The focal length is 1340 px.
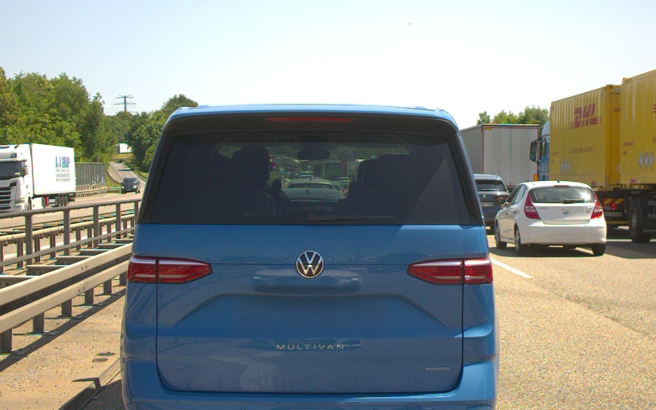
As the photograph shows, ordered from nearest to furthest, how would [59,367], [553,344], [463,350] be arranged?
[463,350], [59,367], [553,344]

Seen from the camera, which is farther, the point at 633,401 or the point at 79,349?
the point at 79,349

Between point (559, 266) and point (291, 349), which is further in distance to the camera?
point (559, 266)

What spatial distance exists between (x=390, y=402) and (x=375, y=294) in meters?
0.50

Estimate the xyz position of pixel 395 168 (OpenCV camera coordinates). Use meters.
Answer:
(0.32, -0.17, 6.31)

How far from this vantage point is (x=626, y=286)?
62.9 ft

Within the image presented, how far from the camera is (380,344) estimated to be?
20.4 feet

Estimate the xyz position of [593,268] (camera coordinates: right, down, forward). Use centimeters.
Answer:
(451, 107, 2280)

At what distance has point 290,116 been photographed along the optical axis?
6269 mm

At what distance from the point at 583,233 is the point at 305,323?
20.4 metres

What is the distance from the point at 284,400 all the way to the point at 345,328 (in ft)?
1.43

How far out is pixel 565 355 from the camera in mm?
11567

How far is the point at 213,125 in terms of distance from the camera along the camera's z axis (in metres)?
6.23

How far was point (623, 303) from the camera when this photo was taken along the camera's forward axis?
53.7ft

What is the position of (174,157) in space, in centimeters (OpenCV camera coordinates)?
(-73, -22, 637)

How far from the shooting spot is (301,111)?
6553mm

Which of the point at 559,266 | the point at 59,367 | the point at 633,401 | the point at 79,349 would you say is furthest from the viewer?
the point at 559,266

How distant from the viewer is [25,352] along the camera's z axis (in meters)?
10.8

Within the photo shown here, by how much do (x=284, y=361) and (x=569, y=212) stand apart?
2047 cm

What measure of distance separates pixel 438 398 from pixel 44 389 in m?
3.76

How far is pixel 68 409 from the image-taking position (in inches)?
324

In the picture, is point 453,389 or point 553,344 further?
point 553,344

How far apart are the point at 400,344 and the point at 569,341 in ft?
21.9
